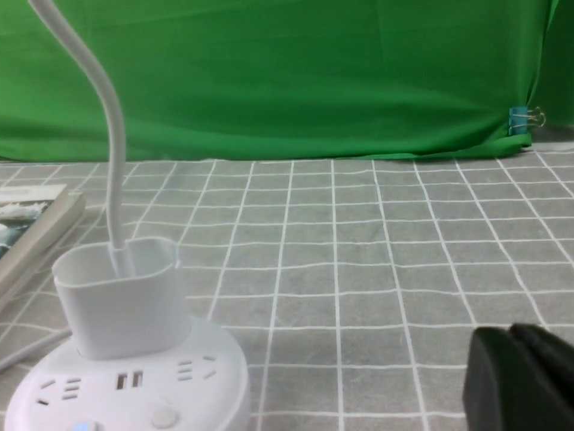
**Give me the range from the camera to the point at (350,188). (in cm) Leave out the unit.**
57.9

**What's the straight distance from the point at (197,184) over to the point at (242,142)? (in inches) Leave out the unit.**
3.4

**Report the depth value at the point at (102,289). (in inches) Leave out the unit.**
11.8

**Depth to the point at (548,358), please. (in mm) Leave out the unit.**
101

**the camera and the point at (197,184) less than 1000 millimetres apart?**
Yep.

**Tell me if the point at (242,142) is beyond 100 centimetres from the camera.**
Nope.

